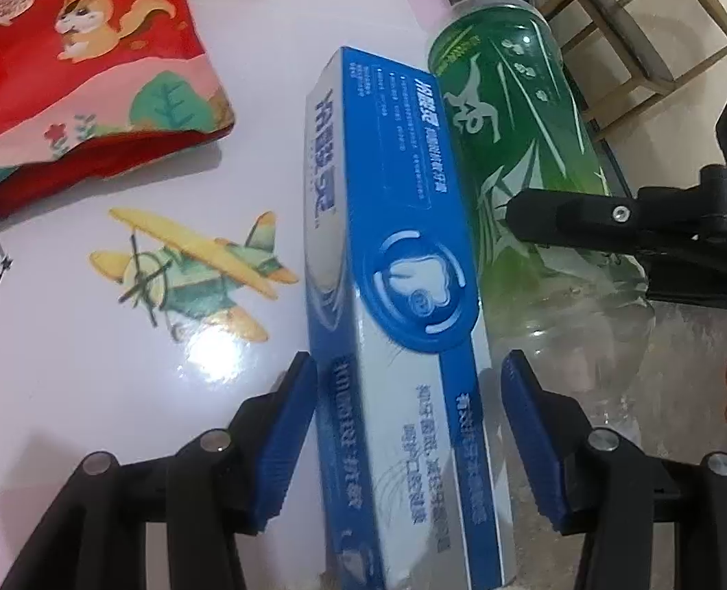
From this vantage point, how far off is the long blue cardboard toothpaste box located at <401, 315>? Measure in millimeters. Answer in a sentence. The long blue cardboard toothpaste box located at <401, 315> has a depth from the camera of 121 millimeters.
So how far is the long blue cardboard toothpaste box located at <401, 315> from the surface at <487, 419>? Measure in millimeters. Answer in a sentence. A straight line from the long blue cardboard toothpaste box located at <401, 315> to the surface at <487, 419> would be 43 millimeters long.
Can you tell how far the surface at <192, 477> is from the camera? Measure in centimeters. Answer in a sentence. Seen from the camera, the surface at <192, 477> lies at a depth of 7.0 centimeters.
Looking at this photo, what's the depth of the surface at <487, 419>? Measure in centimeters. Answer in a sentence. The depth of the surface at <487, 419> is 12.3 centimeters.
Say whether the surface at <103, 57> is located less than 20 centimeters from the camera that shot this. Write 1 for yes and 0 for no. 1
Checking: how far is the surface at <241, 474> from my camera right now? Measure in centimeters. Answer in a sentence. The surface at <241, 474> is at a depth of 7.6 centimeters.
